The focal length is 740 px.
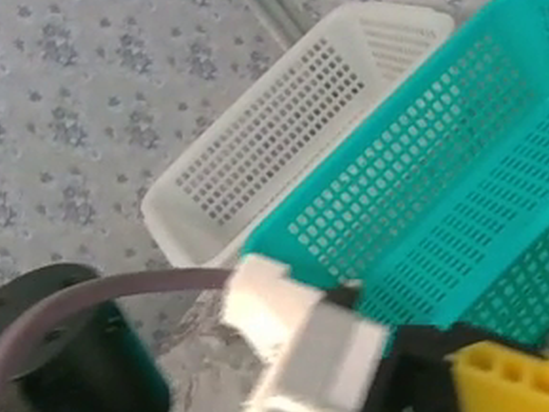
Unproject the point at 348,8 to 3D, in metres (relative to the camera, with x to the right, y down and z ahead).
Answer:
(0.087, -0.230, 0.876)

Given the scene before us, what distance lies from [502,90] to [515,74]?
1.9 cm

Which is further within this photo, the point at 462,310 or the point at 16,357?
the point at 462,310

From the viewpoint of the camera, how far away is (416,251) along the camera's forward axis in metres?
0.656

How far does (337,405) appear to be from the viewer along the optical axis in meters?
0.191

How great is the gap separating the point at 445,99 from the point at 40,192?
1.450ft

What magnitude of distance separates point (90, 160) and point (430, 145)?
15.35 inches

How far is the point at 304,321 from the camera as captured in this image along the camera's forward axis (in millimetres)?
210

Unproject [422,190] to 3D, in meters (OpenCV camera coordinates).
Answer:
(0.136, -0.014, 0.676)

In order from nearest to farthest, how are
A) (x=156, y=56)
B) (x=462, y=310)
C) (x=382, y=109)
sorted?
(x=462, y=310) < (x=382, y=109) < (x=156, y=56)

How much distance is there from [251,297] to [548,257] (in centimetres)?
29.5

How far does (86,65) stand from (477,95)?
430 millimetres

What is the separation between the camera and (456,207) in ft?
2.168

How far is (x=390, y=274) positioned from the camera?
65.6 centimetres

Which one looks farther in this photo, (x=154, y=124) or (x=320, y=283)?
(x=154, y=124)

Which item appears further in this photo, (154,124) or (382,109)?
(154,124)

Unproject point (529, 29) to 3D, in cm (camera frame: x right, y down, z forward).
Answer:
(22.8, -15.8, 65.8)

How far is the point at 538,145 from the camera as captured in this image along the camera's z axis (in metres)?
0.649

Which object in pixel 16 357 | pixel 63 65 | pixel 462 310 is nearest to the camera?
pixel 16 357

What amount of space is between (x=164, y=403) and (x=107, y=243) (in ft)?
2.010

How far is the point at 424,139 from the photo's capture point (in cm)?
66.9

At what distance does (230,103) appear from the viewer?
94.6 cm

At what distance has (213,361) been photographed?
2.471 ft
